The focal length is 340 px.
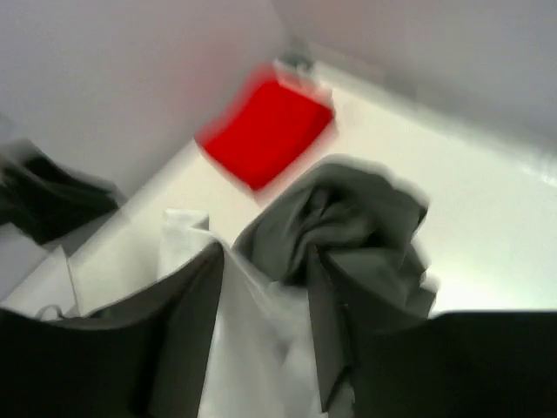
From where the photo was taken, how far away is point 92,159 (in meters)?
0.725

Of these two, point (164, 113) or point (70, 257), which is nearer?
point (164, 113)

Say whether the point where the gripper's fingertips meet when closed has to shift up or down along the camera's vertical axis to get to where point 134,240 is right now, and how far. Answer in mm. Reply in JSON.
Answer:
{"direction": "down", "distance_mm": 42}

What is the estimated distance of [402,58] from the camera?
531mm

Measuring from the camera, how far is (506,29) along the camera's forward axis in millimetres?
361

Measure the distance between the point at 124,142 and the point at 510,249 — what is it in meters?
0.731

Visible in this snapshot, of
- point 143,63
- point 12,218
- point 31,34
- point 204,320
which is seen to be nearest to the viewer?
point 204,320

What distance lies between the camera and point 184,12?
66.4 cm

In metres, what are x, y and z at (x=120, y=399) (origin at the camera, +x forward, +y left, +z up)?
(0.057, 0.027, -0.031)

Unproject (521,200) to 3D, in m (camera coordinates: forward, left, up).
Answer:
(0.430, -0.310, 0.017)

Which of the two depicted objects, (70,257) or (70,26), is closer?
(70,26)

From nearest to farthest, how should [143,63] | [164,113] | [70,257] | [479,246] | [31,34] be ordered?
[479,246]
[31,34]
[143,63]
[164,113]
[70,257]

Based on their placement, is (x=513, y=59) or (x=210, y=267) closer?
(x=210, y=267)

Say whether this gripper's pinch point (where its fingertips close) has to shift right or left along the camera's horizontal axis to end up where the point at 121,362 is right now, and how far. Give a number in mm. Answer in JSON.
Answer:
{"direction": "left", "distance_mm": 18}

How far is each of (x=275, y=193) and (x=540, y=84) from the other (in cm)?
39.7

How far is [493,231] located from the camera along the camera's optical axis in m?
0.428

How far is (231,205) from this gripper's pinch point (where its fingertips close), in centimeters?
52.4

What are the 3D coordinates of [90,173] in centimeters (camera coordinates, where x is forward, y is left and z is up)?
(73.7, 41.1, 8.8)

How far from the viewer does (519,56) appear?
0.373 m

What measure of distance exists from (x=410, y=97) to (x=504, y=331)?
63.0cm

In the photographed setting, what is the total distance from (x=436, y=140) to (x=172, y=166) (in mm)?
581

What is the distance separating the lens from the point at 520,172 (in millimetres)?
448

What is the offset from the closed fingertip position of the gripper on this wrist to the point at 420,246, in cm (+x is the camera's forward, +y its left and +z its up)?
(31.0, -19.8, -2.8)

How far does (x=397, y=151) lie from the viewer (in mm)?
551

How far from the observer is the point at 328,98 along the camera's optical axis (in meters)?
0.687

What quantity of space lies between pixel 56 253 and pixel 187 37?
580 mm

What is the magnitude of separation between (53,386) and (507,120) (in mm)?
554
